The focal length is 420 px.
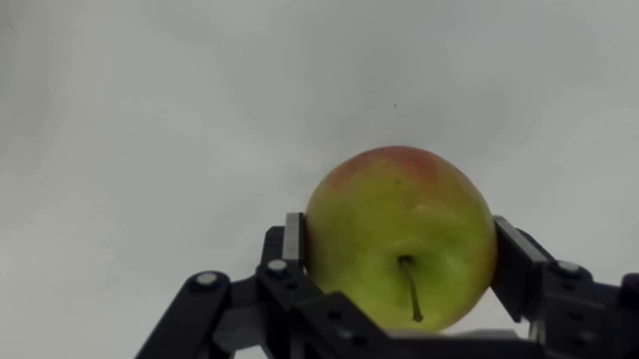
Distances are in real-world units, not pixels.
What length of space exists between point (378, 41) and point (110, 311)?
0.603ft

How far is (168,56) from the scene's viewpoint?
18.2cm

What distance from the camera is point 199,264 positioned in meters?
0.207

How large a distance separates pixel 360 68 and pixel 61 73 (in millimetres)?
130

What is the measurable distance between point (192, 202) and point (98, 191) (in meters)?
0.043

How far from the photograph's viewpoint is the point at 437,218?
0.135m

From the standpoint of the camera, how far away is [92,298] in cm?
20.8

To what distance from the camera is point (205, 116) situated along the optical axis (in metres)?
0.190

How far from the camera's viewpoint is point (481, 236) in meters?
0.140

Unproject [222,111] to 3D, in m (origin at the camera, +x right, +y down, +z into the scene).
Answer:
(-0.043, -0.031, 0.190)

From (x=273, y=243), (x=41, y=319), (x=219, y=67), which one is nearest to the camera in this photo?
(x=273, y=243)

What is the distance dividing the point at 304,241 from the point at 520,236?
75mm

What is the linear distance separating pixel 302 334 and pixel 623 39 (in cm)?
19.4

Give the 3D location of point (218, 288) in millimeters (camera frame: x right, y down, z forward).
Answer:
(-27, 29, 113)

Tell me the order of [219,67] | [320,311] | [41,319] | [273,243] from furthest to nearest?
1. [41,319]
2. [219,67]
3. [273,243]
4. [320,311]

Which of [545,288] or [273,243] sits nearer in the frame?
[545,288]

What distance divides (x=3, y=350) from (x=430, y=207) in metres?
0.224

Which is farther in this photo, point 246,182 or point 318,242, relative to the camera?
point 246,182

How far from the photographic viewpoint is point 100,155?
0.627 feet

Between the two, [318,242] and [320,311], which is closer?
[320,311]

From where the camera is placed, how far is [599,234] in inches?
8.42

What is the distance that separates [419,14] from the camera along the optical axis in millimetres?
185

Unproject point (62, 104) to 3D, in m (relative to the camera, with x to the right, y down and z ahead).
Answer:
(-0.113, -0.033, 0.184)
